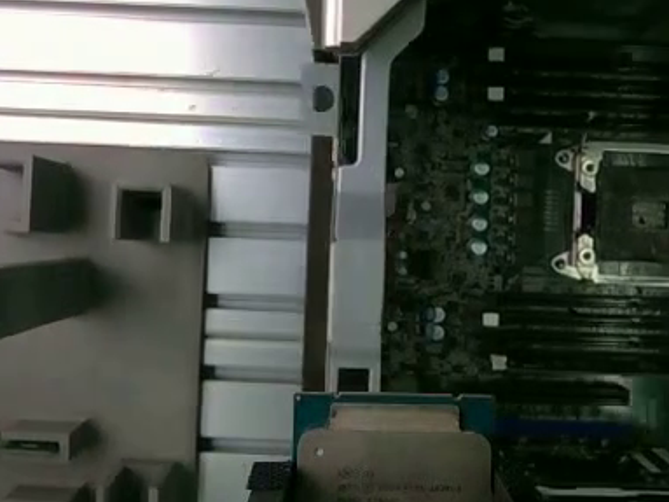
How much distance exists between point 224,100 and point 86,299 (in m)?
0.133

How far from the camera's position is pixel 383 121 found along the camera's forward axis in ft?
0.753

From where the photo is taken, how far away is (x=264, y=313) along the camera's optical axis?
38.8 cm

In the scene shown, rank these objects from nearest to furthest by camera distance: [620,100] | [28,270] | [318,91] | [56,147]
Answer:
[318,91]
[28,270]
[620,100]
[56,147]

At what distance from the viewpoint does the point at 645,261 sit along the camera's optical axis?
0.363 m

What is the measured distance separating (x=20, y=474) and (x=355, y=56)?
0.988 ft

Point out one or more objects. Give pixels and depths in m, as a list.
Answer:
- circuit board [633,368]: 0.366 m
- socket [652,210]: 0.362 m

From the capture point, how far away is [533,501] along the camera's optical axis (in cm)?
13.4

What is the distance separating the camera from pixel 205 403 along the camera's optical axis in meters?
0.390

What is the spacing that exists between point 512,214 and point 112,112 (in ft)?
0.742

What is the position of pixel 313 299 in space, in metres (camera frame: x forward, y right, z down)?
(0.371, -0.011, 0.026)

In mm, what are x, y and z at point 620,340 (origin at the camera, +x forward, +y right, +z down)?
(366, 152, 47)

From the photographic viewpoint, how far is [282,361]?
0.389 m

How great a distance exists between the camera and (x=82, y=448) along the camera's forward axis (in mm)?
384

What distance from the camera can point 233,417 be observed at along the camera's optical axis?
39.0 centimetres

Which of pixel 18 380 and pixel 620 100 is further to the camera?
pixel 18 380

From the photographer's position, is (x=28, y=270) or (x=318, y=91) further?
(x=28, y=270)

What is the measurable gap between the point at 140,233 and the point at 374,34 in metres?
0.191
